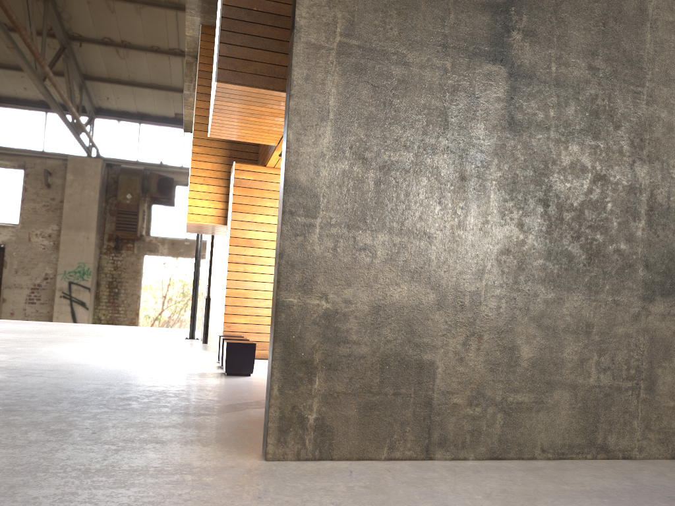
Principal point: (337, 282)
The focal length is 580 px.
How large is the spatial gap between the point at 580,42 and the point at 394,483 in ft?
9.43

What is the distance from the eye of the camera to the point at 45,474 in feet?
8.53

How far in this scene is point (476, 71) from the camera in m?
3.44

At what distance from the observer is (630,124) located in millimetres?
3703

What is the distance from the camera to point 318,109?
3192 millimetres

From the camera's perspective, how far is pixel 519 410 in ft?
11.3

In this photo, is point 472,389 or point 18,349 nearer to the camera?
point 472,389

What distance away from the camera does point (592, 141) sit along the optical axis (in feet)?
11.9

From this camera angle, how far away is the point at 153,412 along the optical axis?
13.8 ft

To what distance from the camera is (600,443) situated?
140 inches

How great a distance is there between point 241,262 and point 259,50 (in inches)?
150

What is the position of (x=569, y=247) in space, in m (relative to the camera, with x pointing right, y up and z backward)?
(1.42, 0.21, -3.56)

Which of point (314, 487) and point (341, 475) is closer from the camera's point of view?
point (314, 487)

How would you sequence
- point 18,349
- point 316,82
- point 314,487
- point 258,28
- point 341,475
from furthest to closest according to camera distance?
point 18,349 → point 258,28 → point 316,82 → point 341,475 → point 314,487

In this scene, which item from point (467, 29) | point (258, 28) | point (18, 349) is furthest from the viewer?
point (18, 349)

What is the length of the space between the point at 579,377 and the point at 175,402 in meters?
3.02

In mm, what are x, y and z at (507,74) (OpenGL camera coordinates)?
(1020, 1246, -3495)

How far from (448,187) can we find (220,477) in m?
1.99

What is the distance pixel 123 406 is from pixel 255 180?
549 cm

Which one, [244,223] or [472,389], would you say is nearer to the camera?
[472,389]

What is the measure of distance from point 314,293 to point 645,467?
7.27ft

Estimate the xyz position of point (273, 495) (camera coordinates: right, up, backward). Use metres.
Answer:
(-0.28, -0.91, -2.50)

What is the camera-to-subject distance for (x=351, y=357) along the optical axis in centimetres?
318
